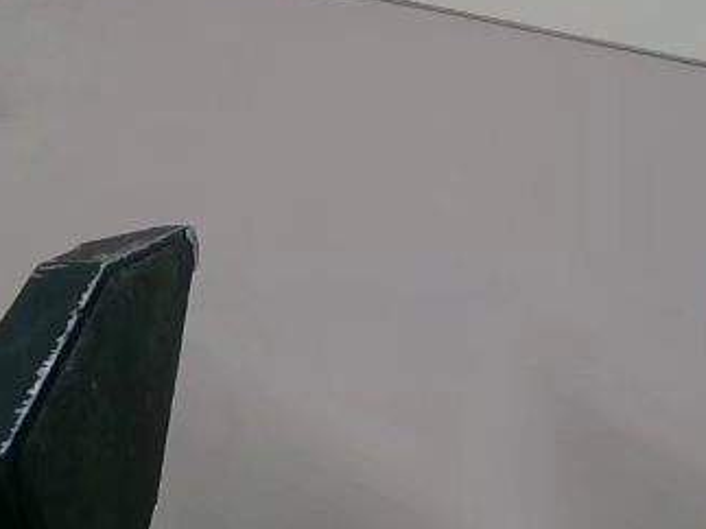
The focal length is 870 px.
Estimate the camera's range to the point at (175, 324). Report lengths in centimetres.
Roughly 9.5 centimetres from the viewpoint.
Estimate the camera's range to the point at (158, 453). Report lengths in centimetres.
Roughly 8.9 centimetres from the viewpoint.
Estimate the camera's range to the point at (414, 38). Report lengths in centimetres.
Roughly 23.7 centimetres from the viewpoint.
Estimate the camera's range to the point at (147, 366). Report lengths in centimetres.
Roughly 8.5 centimetres from the viewpoint.
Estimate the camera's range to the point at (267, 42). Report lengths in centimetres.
Roughly 22.2 centimetres from the viewpoint.
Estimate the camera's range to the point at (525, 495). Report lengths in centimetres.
Roughly 13.8 centimetres from the viewpoint.
